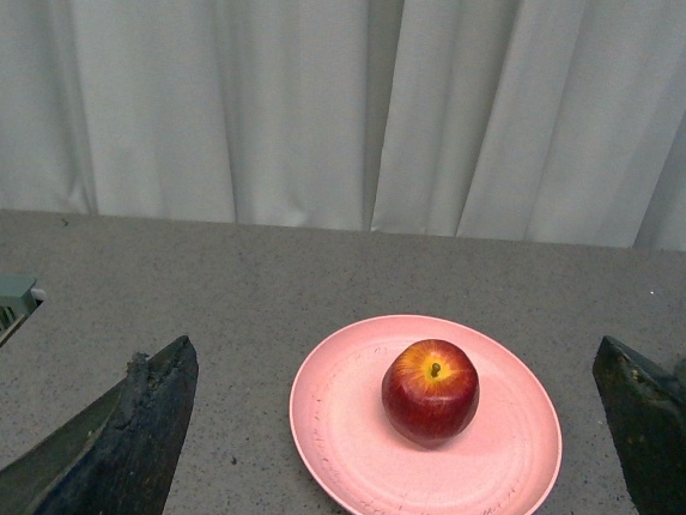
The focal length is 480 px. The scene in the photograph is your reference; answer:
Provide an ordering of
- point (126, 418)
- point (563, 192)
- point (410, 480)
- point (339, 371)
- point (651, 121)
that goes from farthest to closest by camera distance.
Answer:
point (563, 192) → point (651, 121) → point (339, 371) → point (410, 480) → point (126, 418)

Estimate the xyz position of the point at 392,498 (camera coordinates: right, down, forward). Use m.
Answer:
(0.038, 0.184, 0.360)

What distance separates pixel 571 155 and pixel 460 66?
0.651 feet

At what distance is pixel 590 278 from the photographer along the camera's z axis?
25.24 inches

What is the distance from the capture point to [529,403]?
42.5 centimetres

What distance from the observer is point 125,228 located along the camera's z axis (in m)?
0.686

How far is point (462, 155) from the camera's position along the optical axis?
0.645 meters

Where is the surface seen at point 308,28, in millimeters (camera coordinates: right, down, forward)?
(-40, -267, 558)

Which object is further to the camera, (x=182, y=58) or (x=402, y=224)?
(x=402, y=224)

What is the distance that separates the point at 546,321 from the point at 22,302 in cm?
61.4

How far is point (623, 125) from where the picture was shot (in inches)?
24.02

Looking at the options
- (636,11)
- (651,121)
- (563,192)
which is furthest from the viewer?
(563,192)

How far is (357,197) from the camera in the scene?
0.678 meters

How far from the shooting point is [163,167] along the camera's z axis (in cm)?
66.9

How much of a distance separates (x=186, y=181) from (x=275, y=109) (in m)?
0.169

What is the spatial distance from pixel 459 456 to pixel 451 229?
38.5cm

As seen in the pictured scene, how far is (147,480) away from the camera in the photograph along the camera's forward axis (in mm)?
79

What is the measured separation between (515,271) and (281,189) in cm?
34.4

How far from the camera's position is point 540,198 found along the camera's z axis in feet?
2.224

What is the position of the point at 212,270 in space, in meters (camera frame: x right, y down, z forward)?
(-0.166, 0.016, 0.610)

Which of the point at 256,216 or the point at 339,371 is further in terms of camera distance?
the point at 256,216

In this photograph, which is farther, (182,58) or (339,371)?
(182,58)

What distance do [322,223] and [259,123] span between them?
16.6cm
